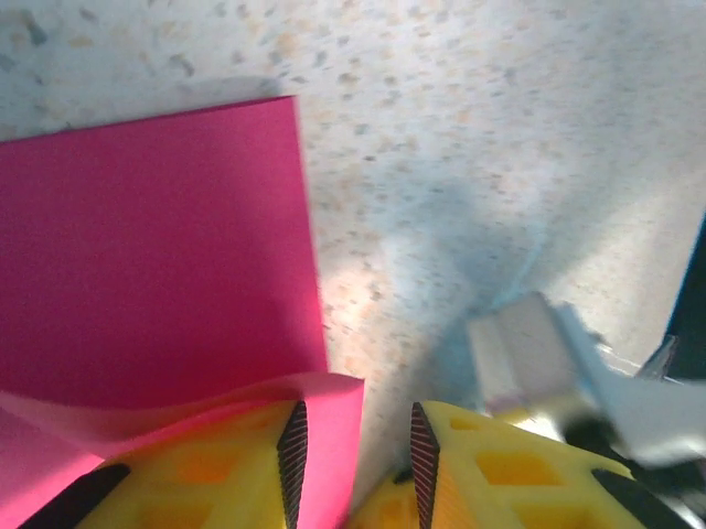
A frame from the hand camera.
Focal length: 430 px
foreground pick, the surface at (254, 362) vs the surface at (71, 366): the surface at (71, 366)
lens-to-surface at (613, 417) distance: 9 cm
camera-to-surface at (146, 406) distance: 9 cm
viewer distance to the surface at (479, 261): 17 cm
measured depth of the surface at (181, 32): 8 cm
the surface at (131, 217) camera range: 8 cm
